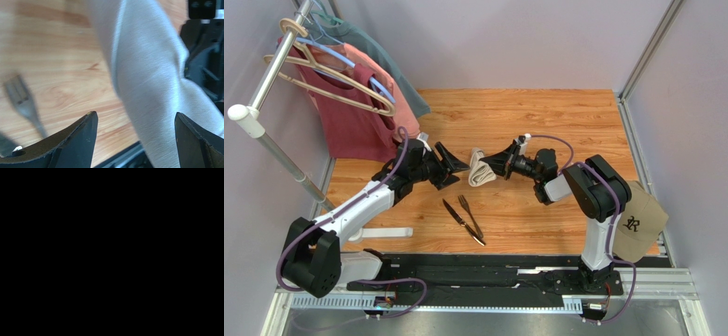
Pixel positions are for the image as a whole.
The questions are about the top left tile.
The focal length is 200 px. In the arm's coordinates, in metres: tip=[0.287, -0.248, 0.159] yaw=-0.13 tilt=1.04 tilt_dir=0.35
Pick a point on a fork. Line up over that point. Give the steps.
Fork: at (23, 103)
Going straight down, the gripper lands at: (27, 74)
Error right in the picture ≈ -0.013 m
Error up in the picture ≈ -0.030 m
Picture right, in the arm's axes = (cos(yaw), sin(yaw)) = (cos(-0.13), sin(-0.13)) = (0.992, -0.130)
Picture up, in the arm's axes = (-sin(yaw), cos(yaw)) = (0.130, 0.992)
Move = error right × picture right + error up × picture up = -0.013 × (0.992, -0.130) + (-0.030) × (0.130, 0.992) = (-0.017, -0.028) m
Goal = tip + move = (0.287, -0.248) + (-0.017, -0.028) = (0.270, -0.276) m
Length of the move = √((-0.017)² + (-0.028)²) = 0.033 m
Lined up before the move (within 0.02 m)? 0.033 ≥ 0.02, so no
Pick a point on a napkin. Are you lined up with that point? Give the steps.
Napkin: at (154, 80)
Going straight down, the gripper lands at: (27, 74)
Error right in the picture ≈ 0.034 m
Error up in the picture ≈ 0.017 m, ignoring height (the point only appears below the landing spot because of the viewpoint)
Picture right, in the arm's axes = (cos(yaw), sin(yaw)) = (cos(-0.13), sin(-0.13)) = (0.992, -0.130)
Picture up, in the arm's axes = (-sin(yaw), cos(yaw)) = (0.130, 0.992)
Move = error right × picture right + error up × picture up = 0.034 × (0.992, -0.130) + 0.017 × (0.130, 0.992) = (0.036, 0.012) m
Goal = tip + move = (0.287, -0.248) + (0.036, 0.012) = (0.323, -0.236) m
Length of the move = √(0.036² + 0.012²) = 0.038 m
Lined up (within 0.02 m)? 0.038 ≥ 0.02, so no
